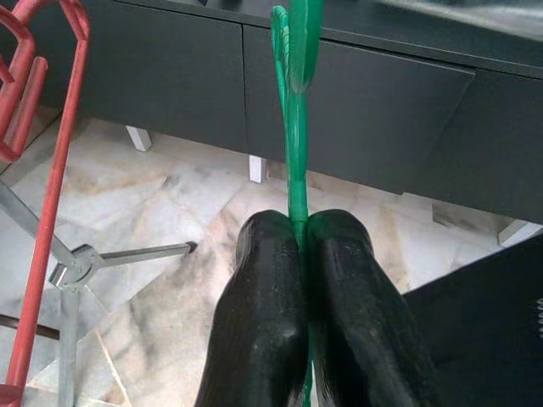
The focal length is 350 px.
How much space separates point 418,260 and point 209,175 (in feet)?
2.166

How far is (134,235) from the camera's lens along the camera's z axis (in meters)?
0.959

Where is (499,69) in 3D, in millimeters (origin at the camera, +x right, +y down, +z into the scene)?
(336, -199, 511)

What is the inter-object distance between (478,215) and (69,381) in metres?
1.114

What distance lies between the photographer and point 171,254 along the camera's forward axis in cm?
83.9

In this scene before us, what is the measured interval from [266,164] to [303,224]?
1034 millimetres

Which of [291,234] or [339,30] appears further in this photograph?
[339,30]

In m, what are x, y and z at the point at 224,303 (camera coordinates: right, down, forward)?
(-0.009, 0.019, 0.065)

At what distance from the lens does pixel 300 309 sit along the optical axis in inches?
2.38

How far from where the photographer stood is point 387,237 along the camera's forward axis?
3.196 feet

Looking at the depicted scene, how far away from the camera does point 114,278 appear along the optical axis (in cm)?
88.9

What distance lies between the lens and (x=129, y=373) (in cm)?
76.8

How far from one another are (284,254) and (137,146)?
1.149m

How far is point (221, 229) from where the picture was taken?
0.978 metres

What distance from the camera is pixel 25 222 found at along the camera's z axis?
47.2 cm

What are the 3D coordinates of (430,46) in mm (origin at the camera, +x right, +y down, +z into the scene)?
(237, -237, 519)

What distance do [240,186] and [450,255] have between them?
0.634m

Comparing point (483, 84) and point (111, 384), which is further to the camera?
point (111, 384)

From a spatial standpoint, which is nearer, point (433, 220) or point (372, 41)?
point (372, 41)

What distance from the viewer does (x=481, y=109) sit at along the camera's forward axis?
1.875 feet

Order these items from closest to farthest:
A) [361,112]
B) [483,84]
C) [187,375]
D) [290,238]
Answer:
1. [290,238]
2. [483,84]
3. [361,112]
4. [187,375]

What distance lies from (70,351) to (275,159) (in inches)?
22.59

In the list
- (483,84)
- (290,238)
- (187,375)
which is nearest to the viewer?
(290,238)
